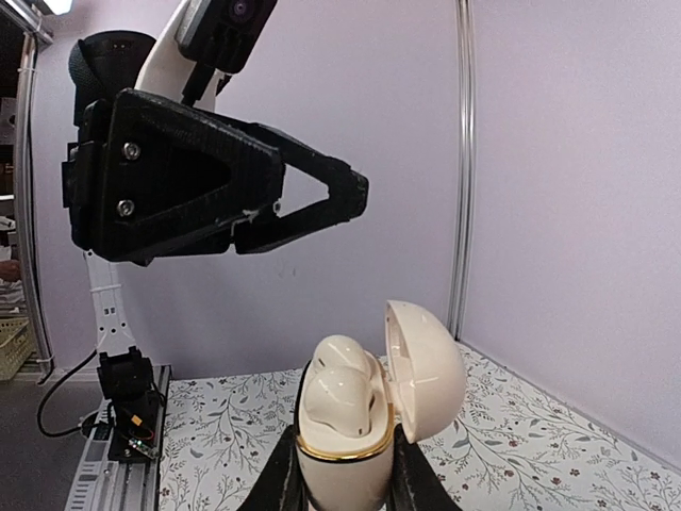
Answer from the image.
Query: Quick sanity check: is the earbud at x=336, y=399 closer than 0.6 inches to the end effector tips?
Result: no
